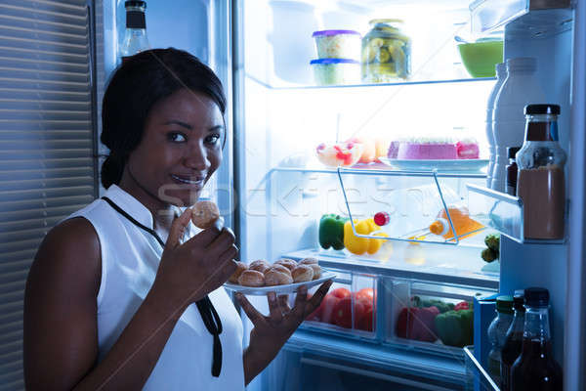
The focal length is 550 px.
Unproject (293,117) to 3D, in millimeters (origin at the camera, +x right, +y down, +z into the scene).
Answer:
(2, -313, 2219)

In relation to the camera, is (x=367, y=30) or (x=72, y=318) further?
(x=367, y=30)

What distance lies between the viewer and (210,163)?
111 cm

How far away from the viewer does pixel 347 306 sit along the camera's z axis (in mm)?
2006

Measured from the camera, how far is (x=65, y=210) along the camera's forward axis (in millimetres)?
1456

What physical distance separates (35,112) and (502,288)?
1196 millimetres

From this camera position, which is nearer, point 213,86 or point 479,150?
point 213,86

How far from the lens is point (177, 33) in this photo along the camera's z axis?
174cm

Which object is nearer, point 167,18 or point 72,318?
point 72,318

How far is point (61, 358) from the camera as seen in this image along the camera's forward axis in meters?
0.86

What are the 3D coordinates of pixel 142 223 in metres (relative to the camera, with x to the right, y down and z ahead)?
(-0.29, 0.05, 1.08)

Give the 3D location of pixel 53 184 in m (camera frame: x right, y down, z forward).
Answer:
(-0.62, -0.03, 1.43)

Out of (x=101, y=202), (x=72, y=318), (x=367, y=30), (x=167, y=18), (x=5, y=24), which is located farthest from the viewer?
(x=367, y=30)

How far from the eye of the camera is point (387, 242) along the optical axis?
210 centimetres

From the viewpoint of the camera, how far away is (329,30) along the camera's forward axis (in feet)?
6.47

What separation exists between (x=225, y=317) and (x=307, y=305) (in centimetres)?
23

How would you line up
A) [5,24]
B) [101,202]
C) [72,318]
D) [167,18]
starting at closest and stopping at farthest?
[72,318] < [101,202] < [5,24] < [167,18]

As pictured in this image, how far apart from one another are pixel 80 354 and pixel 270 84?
1389 millimetres

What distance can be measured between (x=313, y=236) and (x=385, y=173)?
584mm

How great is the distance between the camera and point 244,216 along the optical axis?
1957mm

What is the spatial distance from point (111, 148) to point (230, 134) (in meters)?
0.86

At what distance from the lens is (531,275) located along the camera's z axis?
1132 mm

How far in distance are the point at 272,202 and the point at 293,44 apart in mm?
614
